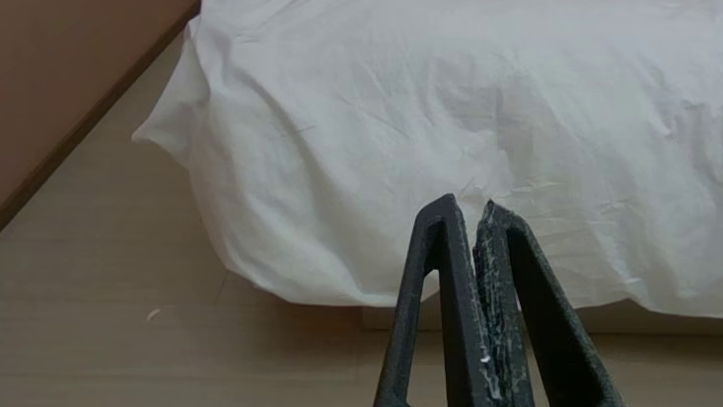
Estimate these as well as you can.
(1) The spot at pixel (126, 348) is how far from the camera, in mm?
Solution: Around 1227mm.
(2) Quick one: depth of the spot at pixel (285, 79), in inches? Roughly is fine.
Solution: Around 35in.
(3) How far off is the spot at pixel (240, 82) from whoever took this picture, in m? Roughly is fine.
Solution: Around 0.88m.
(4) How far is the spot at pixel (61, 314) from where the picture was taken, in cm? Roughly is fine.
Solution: Around 132cm.
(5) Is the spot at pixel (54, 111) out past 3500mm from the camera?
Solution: No.
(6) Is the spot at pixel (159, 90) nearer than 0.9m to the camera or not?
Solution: No.
